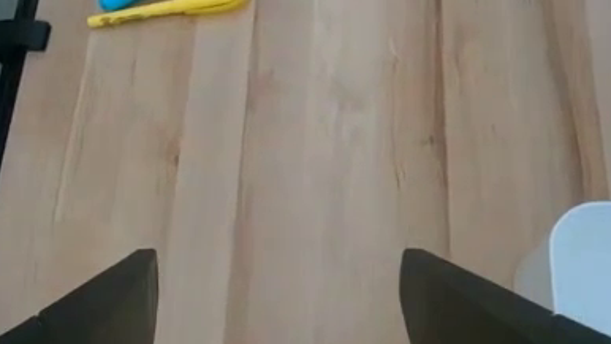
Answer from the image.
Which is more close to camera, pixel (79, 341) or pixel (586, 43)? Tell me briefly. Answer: It looks like pixel (79, 341) is nearer.
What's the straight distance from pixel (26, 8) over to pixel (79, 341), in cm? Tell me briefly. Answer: 45.9cm or so.
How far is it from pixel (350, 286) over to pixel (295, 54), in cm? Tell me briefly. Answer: 17.5cm or so.
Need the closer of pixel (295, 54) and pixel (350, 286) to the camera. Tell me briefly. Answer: Going with pixel (350, 286).
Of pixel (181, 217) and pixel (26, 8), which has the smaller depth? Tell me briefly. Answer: It looks like pixel (181, 217) is nearer.
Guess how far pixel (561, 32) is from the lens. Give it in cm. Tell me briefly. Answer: Approximately 37.7cm.
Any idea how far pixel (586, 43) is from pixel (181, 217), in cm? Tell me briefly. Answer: It's about 30.1cm.
